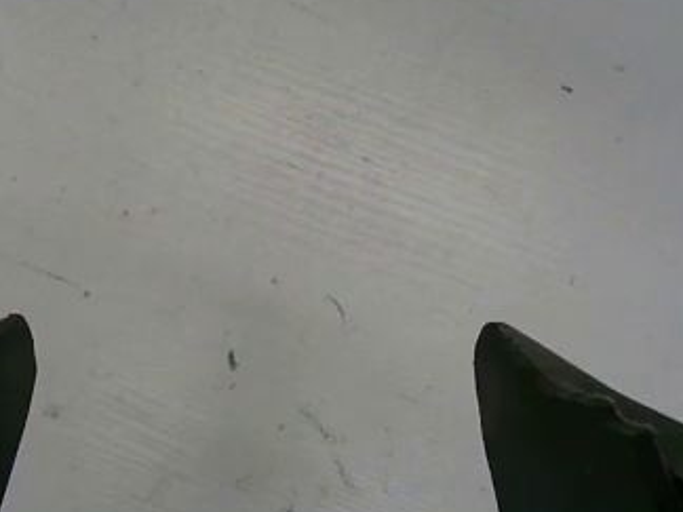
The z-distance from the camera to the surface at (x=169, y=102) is 0.31 m.
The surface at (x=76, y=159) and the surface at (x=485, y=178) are 0.16 m apart.
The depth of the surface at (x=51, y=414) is 0.32 m.
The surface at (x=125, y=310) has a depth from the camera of 0.32 m.
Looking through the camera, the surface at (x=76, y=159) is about 0.31 m away.
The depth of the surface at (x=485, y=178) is 0.32 m.
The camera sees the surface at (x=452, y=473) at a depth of 0.32 m.
